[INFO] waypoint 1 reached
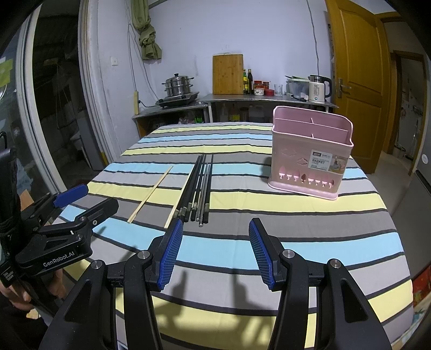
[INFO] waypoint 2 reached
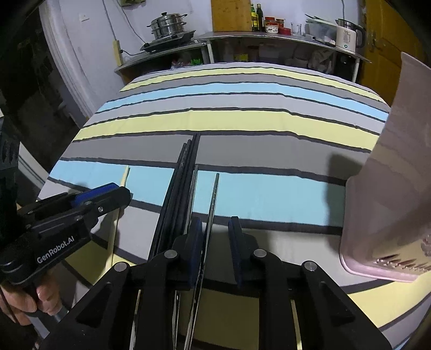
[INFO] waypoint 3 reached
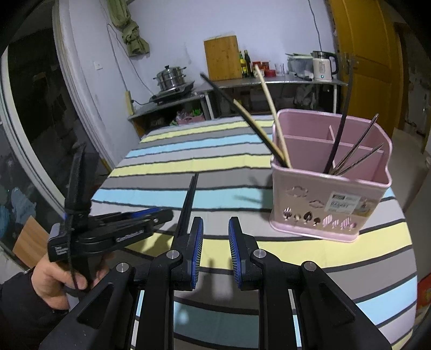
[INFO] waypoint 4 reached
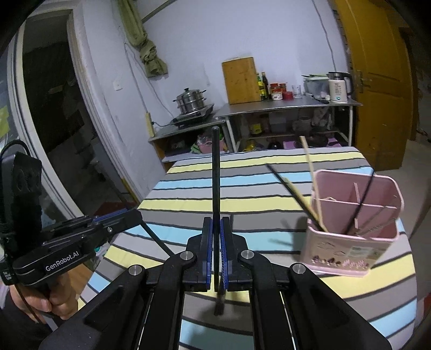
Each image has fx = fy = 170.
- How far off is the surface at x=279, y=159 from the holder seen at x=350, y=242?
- about 0.405 metres
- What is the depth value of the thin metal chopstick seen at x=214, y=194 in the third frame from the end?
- about 0.144 metres
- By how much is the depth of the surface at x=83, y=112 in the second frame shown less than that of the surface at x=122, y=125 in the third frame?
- 0.309 metres
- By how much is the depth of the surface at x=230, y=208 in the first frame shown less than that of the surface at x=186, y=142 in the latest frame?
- 1.254 metres
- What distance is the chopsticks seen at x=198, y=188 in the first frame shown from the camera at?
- about 0.322 metres
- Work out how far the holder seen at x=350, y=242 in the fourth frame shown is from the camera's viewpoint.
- about 0.145 metres
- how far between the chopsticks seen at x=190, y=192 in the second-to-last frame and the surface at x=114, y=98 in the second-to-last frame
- about 1.313 metres
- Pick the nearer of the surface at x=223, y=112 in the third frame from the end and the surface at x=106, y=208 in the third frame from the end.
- the surface at x=106, y=208 in the third frame from the end
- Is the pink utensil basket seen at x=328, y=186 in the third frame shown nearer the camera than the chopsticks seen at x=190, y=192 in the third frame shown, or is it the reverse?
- the pink utensil basket
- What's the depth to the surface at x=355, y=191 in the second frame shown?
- about 0.108 metres
